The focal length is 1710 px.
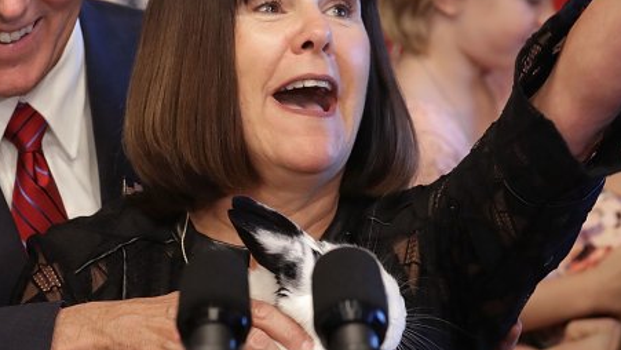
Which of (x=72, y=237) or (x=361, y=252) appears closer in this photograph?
(x=361, y=252)

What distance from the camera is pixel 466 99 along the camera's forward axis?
3801 mm

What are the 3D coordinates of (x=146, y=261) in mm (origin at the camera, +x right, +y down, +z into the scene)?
(-225, 118, 2353)

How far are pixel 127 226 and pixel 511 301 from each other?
0.56 meters

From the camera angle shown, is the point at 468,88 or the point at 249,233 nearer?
the point at 249,233

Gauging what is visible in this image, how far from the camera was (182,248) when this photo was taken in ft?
7.73

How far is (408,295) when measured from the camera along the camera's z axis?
2.17 meters

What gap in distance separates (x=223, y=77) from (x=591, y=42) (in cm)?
52

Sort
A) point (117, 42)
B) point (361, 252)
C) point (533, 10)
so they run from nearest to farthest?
point (361, 252), point (117, 42), point (533, 10)

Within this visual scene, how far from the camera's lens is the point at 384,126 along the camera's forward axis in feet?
7.81

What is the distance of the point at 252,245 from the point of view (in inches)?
80.9

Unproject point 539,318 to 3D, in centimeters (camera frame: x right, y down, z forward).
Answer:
(45, 28, 341)

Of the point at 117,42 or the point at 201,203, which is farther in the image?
the point at 117,42

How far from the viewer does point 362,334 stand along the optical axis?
153 cm

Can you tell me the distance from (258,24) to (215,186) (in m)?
0.23

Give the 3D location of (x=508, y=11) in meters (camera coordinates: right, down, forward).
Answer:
(0.43, -0.36, 3.77)

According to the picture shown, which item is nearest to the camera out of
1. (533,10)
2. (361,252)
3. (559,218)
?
(361,252)

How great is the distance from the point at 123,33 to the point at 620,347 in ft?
3.55

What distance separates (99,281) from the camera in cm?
235

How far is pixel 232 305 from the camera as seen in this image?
1553 mm

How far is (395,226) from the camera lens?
7.32ft

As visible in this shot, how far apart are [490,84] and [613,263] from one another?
67 cm

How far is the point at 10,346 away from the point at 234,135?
40cm
